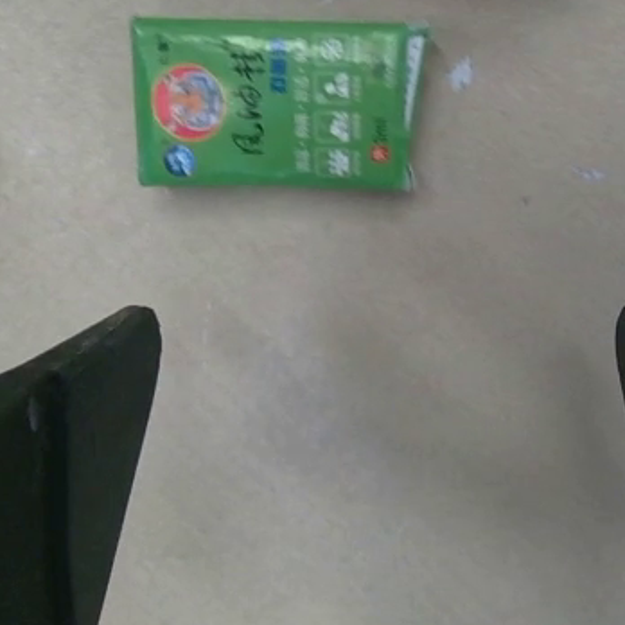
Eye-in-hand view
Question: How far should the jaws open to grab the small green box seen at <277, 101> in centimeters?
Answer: approximately 3.2 cm

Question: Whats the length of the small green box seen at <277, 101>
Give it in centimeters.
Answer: approximately 5.6 cm

